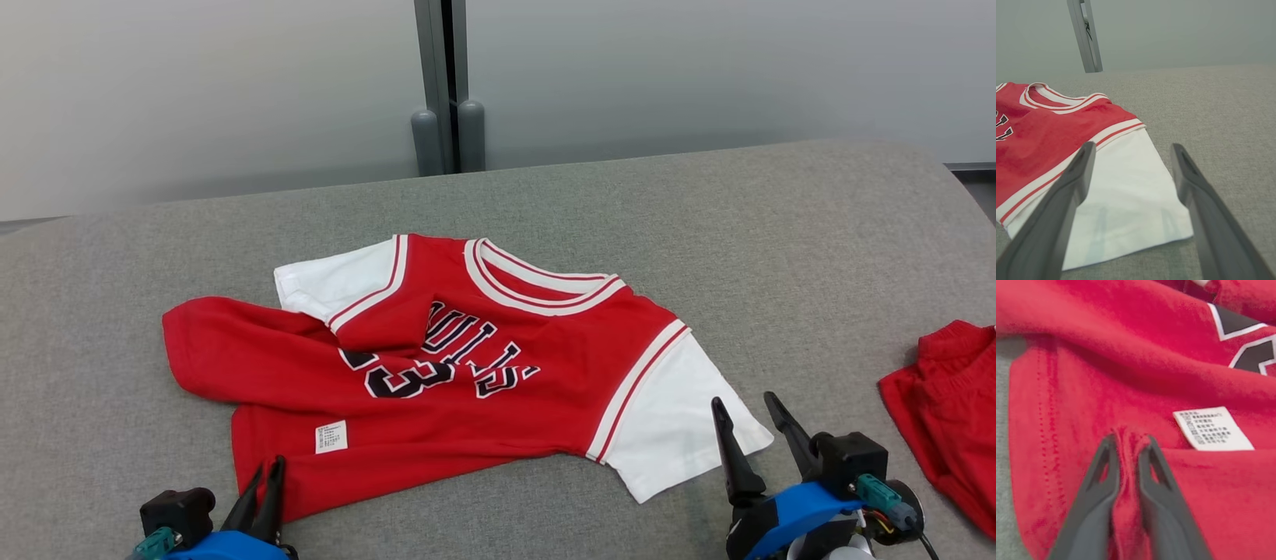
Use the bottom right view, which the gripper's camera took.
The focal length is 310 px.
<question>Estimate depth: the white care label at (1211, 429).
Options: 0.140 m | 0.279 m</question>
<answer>0.140 m</answer>
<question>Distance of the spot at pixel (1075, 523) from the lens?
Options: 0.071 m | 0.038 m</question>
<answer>0.071 m</answer>
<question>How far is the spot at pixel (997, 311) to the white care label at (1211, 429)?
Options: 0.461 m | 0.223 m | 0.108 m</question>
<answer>0.108 m</answer>
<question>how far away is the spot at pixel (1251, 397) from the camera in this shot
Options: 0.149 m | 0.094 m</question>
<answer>0.149 m</answer>
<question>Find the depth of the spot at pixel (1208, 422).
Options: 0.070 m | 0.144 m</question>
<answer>0.144 m</answer>
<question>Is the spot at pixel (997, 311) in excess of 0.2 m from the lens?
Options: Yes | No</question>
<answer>No</answer>
